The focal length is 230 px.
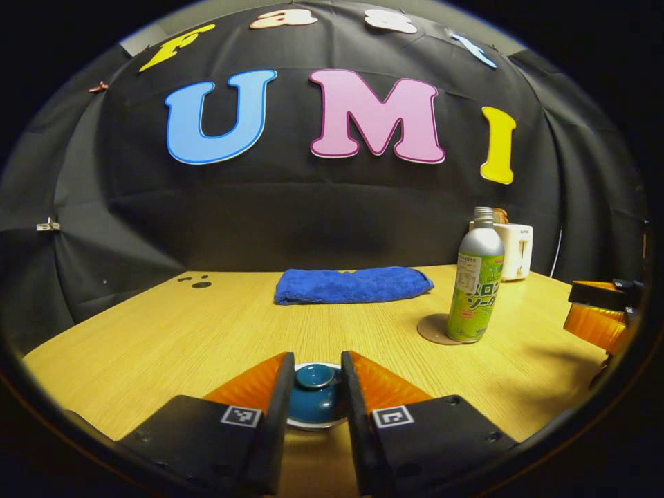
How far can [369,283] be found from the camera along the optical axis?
0.45m

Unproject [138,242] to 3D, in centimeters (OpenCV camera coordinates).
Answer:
(-60.2, -3.2, 49.8)

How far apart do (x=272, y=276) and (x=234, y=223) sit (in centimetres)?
19.0

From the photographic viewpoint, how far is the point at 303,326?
12.39 inches

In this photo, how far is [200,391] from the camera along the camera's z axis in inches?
5.91

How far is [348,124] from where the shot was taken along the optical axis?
1.487 ft

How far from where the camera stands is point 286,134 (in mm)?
458

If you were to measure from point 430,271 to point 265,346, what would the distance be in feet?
1.62

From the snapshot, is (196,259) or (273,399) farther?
(196,259)

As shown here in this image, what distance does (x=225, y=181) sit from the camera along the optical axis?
1.594 feet

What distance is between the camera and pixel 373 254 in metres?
0.60

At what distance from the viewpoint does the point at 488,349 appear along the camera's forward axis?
0.21 meters

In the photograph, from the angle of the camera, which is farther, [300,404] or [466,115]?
[466,115]

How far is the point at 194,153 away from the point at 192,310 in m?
0.43

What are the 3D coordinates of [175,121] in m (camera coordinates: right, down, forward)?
(-0.419, -0.408, 0.394)

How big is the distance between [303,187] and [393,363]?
456 mm

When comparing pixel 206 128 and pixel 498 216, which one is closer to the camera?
pixel 206 128
